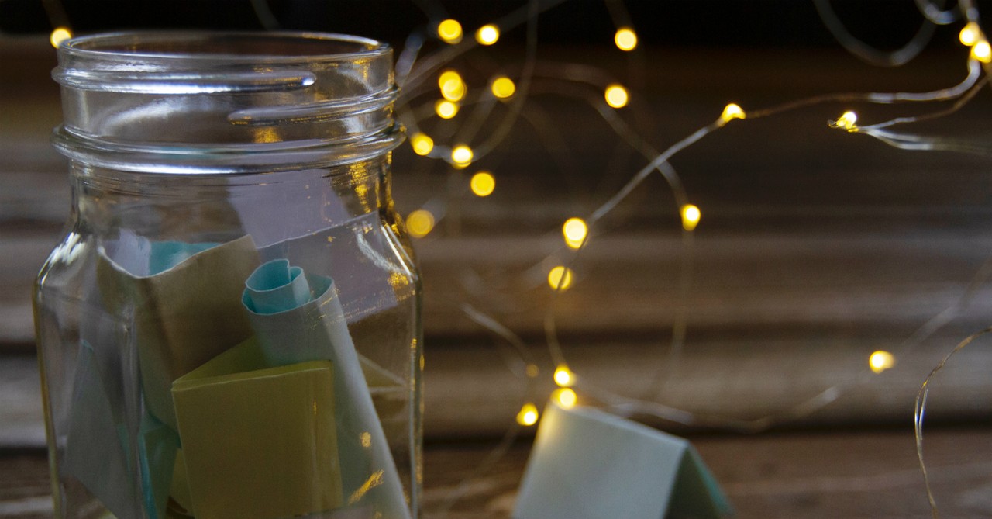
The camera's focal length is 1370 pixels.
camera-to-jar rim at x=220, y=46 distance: 335 mm
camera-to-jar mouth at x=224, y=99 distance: 266 mm
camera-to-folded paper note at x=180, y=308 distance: 268 mm
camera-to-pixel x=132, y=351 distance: 271 mm
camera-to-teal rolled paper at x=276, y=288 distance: 267 mm
